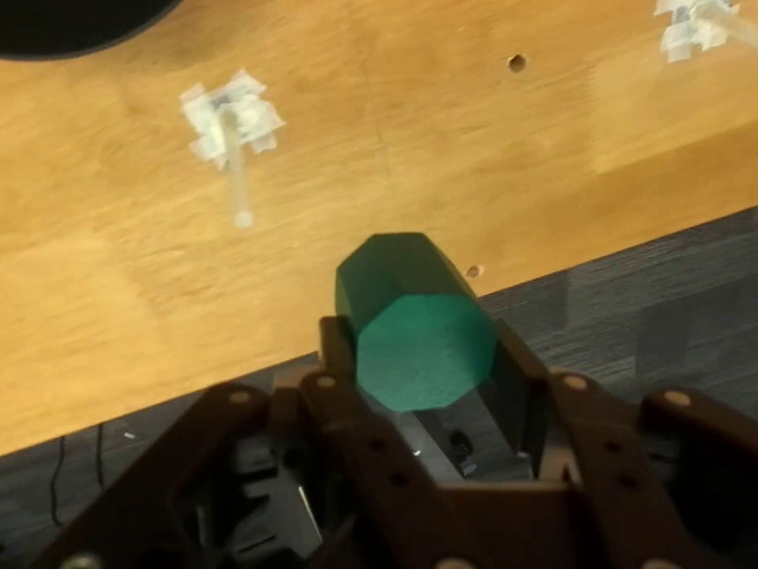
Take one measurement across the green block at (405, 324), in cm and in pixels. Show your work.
True span ≈ 5.1 cm
Endpoints: (356, 250), (456, 399)
Span in the image = √((456 - 356)² + (399 - 250)²) = 179 px
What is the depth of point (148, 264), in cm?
34.5
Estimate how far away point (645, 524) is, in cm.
7.7
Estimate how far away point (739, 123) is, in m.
0.351
